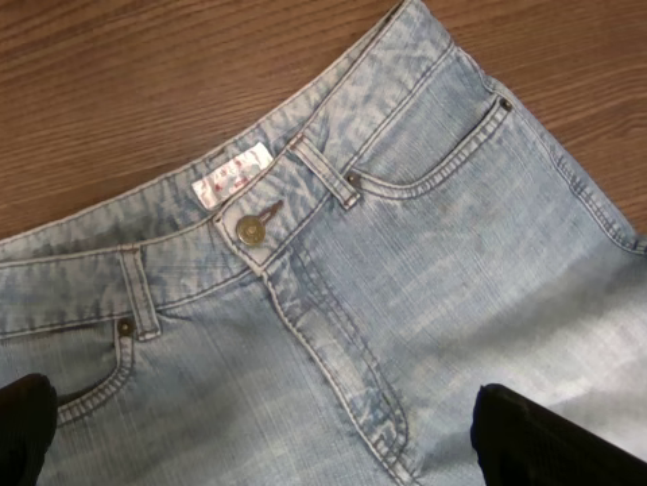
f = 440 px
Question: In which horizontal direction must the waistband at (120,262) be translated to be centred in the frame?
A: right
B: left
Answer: A

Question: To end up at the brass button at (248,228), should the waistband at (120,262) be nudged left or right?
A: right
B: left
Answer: A

